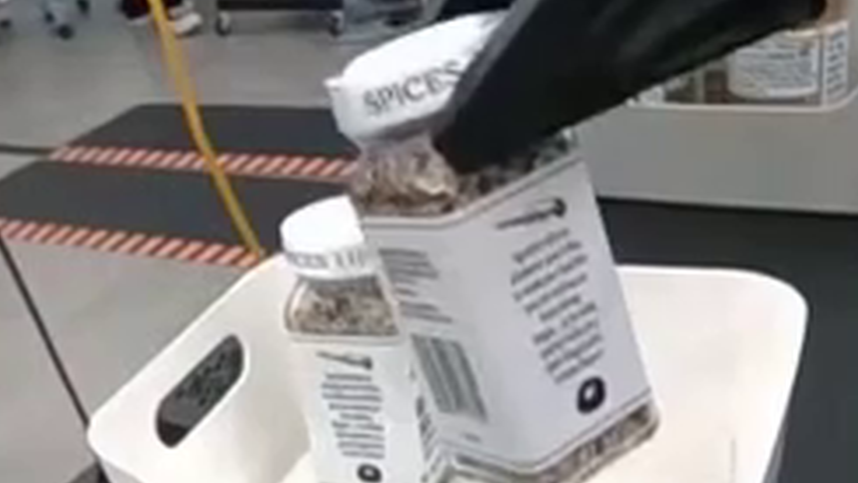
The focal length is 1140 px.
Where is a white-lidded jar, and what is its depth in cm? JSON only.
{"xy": [488, 239], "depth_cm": 24.2}
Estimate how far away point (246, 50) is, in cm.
420.1
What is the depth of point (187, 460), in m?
0.36
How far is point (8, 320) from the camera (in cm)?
260.3
